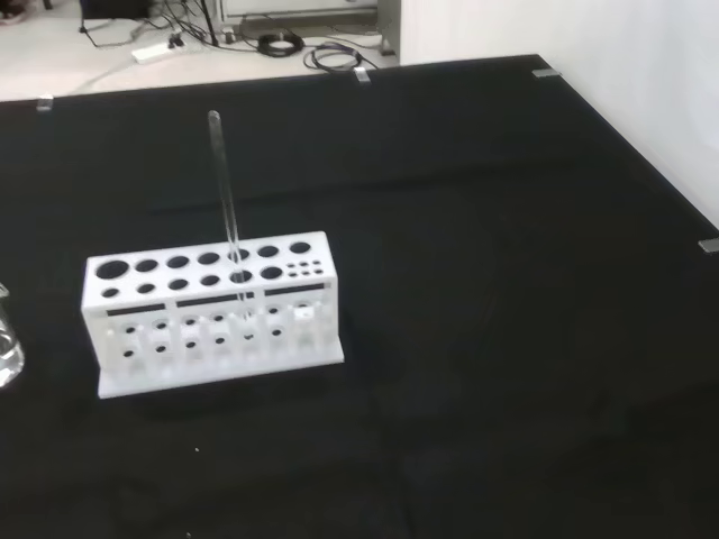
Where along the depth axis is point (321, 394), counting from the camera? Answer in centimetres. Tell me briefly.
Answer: Point (321, 394) sits 65.0 centimeters from the camera.
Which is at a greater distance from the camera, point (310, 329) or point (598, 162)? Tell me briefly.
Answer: Of point (310, 329) and point (598, 162), the one sitting further away is point (598, 162).
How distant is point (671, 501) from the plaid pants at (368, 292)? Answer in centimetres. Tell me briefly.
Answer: I'd need a view that shows the plaid pants, and this one doesn't.
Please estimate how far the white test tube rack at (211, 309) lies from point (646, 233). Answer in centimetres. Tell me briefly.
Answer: The distance from the white test tube rack at (211, 309) to point (646, 233) is 53.7 centimeters.
